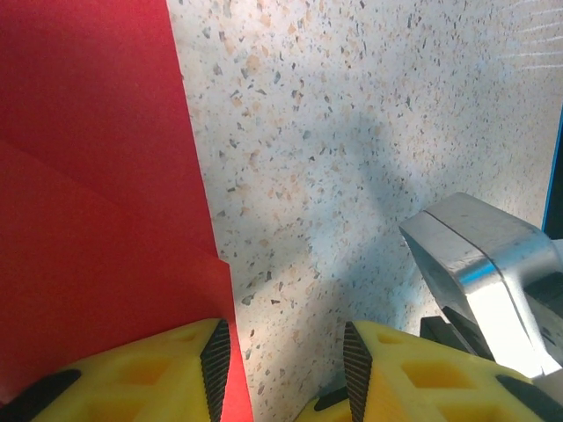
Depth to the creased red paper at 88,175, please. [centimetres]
Approx. 6.5 cm
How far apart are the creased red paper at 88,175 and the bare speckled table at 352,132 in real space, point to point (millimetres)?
Approx. 90 mm
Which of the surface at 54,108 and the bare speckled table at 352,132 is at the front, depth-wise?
The surface at 54,108
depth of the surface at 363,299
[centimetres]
Approx. 15.2 cm
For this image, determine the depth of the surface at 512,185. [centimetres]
Approx. 30.5 cm
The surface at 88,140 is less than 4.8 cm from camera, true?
No
